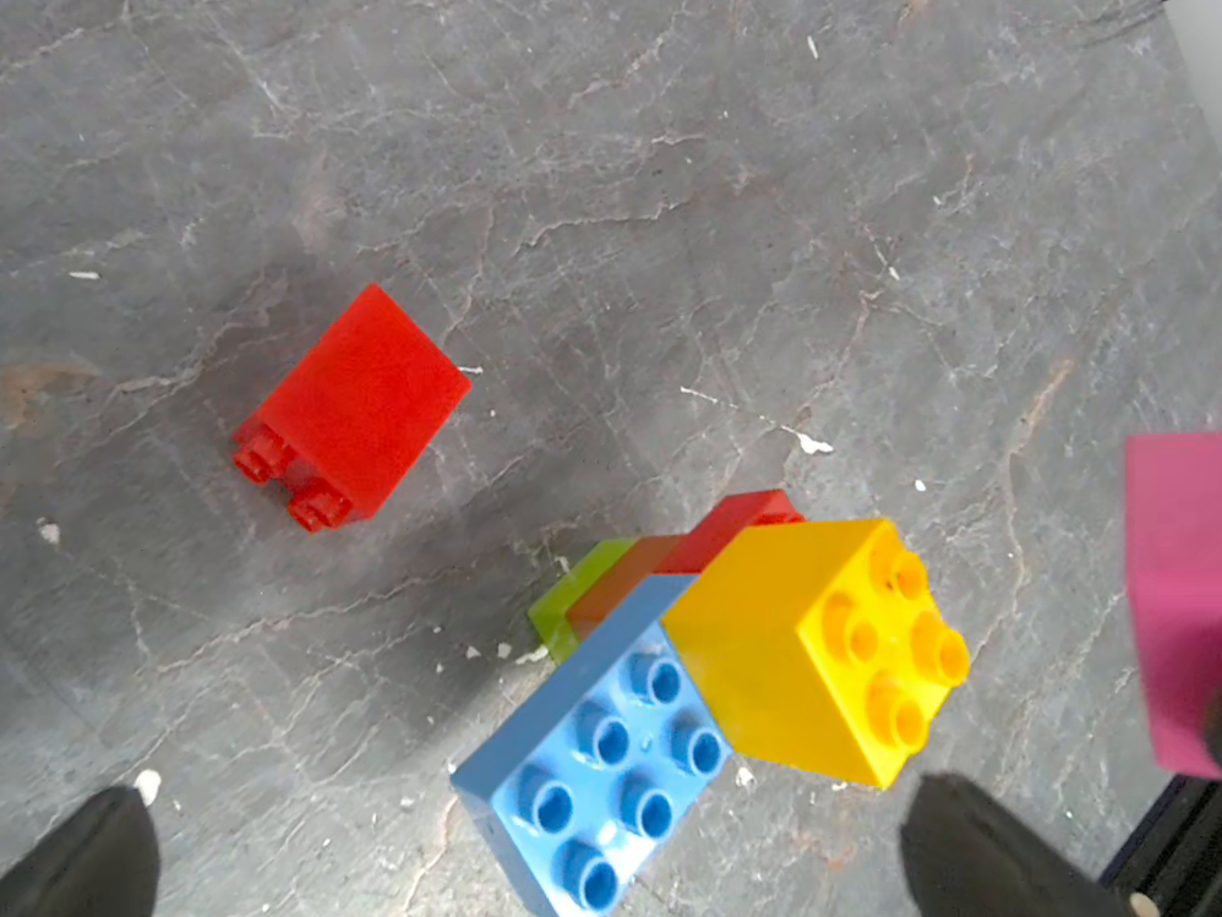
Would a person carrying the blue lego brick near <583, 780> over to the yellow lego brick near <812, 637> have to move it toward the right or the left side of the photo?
right

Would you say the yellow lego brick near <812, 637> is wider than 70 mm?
no

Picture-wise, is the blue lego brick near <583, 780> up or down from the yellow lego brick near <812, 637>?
down

